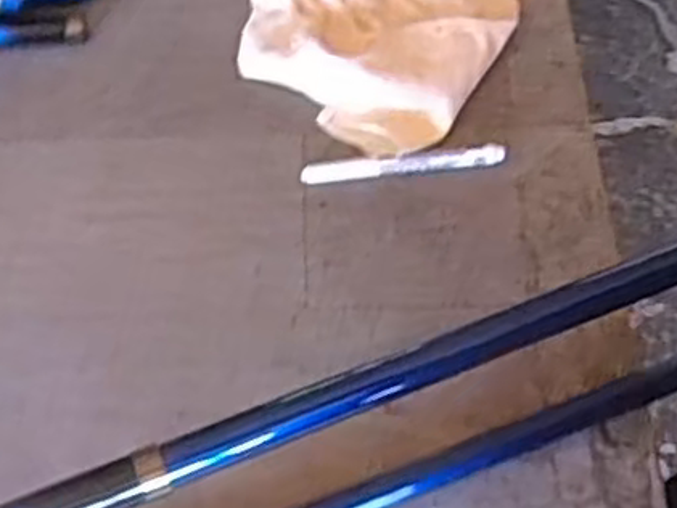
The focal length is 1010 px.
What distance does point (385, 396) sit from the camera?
15.78 inches

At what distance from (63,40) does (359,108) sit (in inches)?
8.11

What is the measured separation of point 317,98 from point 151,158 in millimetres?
112

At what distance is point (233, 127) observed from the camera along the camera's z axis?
639 millimetres

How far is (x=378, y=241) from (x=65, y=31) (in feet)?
0.857

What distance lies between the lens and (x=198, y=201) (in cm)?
61.1

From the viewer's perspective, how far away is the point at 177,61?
663 millimetres

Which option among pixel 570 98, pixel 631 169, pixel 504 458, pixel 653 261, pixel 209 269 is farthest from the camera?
pixel 631 169

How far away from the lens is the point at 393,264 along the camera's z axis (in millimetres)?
582

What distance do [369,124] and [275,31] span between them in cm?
9.3

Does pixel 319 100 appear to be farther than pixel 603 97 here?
No

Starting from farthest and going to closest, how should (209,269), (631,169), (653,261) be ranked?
(631,169), (209,269), (653,261)

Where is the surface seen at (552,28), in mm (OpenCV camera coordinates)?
(141, -150, 675)

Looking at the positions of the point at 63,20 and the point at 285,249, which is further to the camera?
the point at 63,20

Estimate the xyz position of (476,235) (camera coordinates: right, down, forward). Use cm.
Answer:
(8.0, -1.1, 59.3)

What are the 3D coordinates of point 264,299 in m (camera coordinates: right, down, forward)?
(-0.042, 0.026, 0.576)

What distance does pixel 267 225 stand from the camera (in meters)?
0.602

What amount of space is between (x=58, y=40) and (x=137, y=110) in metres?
0.077

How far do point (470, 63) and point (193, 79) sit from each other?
17.9 centimetres

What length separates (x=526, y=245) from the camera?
58.9 centimetres

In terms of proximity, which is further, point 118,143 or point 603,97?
point 603,97

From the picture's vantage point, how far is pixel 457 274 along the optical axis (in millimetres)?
581

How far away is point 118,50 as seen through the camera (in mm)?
664
